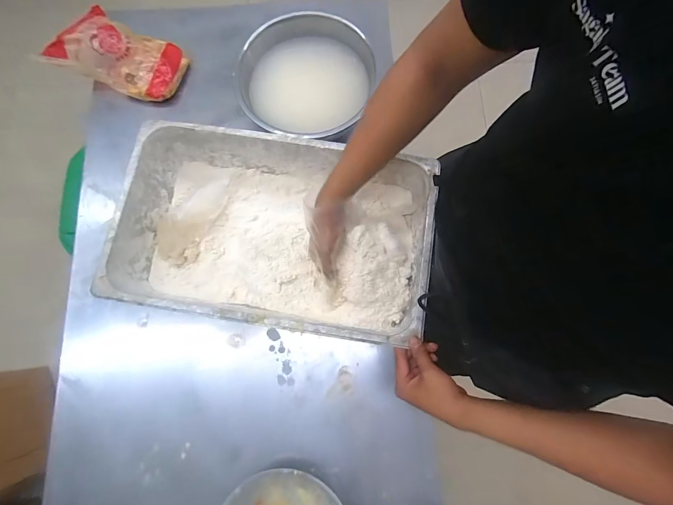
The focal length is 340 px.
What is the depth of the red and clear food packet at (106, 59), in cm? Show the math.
Endpoints: (62, 31), (180, 85)
Physical size ~ 28.6 cm
Size in pixels = sqrt((180 - 62)**2 + (85 - 31)**2) = 130 px
Depth = focal length * physical size / size in pixels = 340 * 28.6 / 130 = 74.8 cm
